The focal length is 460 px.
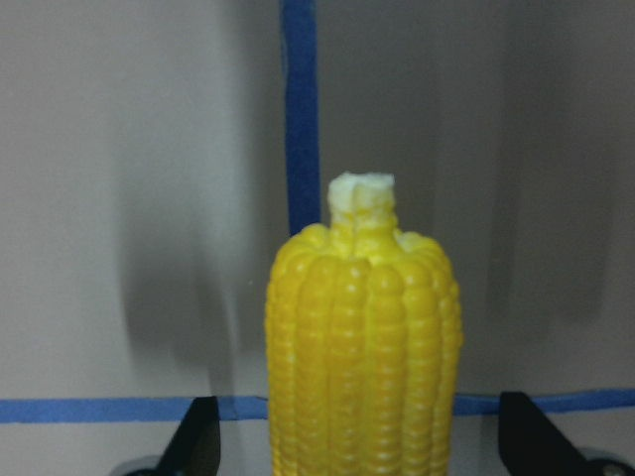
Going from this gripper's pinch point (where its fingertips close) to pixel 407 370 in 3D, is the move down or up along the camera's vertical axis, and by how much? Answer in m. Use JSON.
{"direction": "up", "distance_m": 0.027}

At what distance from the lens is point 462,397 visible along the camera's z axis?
0.533 ft

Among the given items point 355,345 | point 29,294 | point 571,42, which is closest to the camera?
point 355,345

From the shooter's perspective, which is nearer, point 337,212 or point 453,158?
point 337,212

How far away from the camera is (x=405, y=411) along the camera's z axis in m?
0.109

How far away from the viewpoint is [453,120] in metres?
0.137

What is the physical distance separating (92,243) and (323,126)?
82mm

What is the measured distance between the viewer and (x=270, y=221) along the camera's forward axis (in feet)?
0.475

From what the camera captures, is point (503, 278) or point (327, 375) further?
point (503, 278)

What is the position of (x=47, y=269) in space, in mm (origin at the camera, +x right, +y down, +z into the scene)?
(-89, 10, 149)

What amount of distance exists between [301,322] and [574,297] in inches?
3.93

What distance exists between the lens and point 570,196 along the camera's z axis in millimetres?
143

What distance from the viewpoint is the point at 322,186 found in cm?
14.2

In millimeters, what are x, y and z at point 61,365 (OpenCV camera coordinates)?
(-89, 43, 159)

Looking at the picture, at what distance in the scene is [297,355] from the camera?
0.361 feet

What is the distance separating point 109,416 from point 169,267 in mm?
62

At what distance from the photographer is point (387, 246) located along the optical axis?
0.109 m

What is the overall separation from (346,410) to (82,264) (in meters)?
0.098

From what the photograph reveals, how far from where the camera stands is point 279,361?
11.4cm

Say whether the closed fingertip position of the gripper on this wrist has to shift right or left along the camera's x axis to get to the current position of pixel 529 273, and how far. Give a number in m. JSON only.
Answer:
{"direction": "right", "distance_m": 0.056}

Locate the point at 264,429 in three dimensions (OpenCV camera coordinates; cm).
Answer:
(-2.0, 6.9, 16.6)

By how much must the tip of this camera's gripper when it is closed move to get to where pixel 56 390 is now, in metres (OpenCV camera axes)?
(-0.105, -0.005, 0.001)

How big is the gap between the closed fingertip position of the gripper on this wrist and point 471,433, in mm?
45

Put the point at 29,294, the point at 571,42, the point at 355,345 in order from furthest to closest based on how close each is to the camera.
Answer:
1. the point at 29,294
2. the point at 571,42
3. the point at 355,345

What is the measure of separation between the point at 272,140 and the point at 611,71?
0.332 feet

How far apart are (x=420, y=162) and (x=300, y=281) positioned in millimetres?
57

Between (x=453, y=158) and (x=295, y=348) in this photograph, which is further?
(x=453, y=158)
